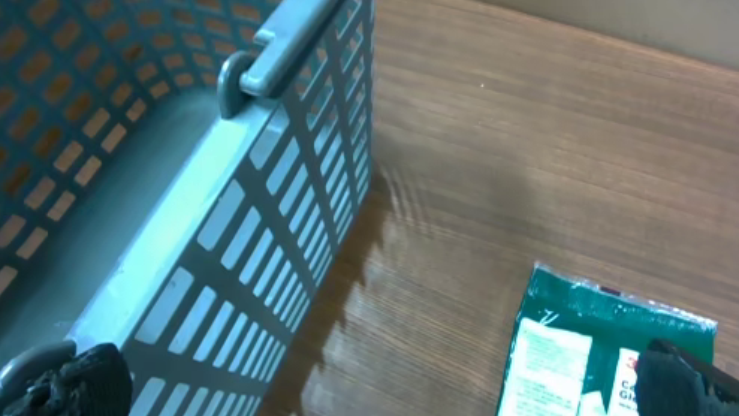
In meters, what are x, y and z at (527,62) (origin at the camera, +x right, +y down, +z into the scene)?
(0.161, -0.149, 0.486)

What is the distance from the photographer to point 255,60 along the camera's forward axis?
0.491 ft

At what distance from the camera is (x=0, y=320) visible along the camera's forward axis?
0.393 m

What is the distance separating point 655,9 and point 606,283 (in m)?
0.272

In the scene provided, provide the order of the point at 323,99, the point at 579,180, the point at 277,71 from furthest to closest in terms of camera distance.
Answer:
the point at 579,180, the point at 323,99, the point at 277,71

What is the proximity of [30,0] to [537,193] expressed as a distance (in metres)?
0.407

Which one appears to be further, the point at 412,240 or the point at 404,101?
the point at 404,101

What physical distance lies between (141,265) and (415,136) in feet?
1.173

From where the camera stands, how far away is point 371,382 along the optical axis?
369mm

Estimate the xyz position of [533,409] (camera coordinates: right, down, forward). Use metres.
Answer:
(0.114, 0.139, 0.334)

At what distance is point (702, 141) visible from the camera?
1.393ft

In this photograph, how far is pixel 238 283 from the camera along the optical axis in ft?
0.696

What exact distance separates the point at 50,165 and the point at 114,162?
63 mm

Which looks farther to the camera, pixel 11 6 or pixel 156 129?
pixel 156 129

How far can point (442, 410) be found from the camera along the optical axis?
1.163 feet

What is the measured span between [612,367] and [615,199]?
0.145 metres

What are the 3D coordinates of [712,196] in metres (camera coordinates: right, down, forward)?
(0.293, -0.010, 0.401)

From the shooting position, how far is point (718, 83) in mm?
449

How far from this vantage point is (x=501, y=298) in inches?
15.15

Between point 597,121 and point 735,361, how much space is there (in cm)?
22.4

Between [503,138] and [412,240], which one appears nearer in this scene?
[412,240]

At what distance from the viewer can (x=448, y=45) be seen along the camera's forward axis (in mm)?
508

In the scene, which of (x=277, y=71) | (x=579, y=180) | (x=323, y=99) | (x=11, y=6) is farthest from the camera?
(x=579, y=180)
